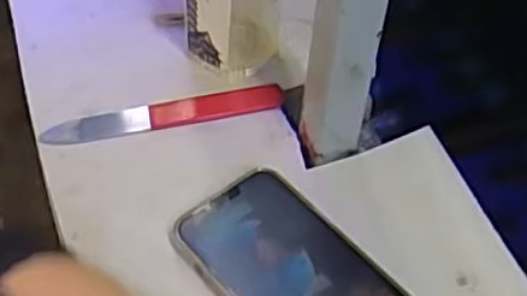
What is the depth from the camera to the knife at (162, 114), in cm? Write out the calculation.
Edge pixels: (39, 138), (284, 94)
Real size parallel to the image plane: about 17.4 cm
Apparent size = sqrt((284 - 39)^2 + (138 - 94)^2) = 249 px
Focal length: about 770 px
Distance from the camera = focal length * real size / apparent size = 770 * 17.4 / 249 = 53.8 cm
